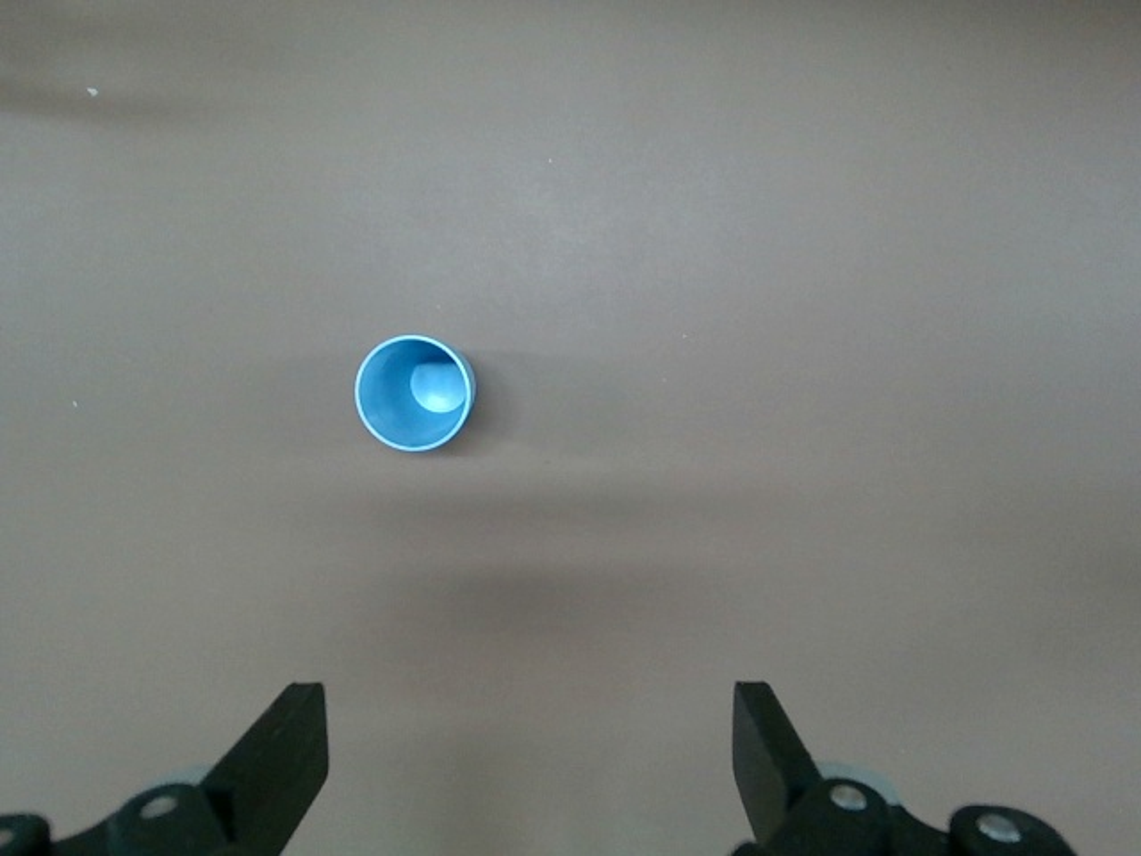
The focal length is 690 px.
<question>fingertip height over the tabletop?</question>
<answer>I'd estimate 42.1 centimeters.</answer>
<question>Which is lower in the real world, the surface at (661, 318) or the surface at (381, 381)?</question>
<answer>It's the surface at (661, 318).</answer>
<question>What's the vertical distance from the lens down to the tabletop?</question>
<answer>The camera is at 57.2 centimeters.</answer>
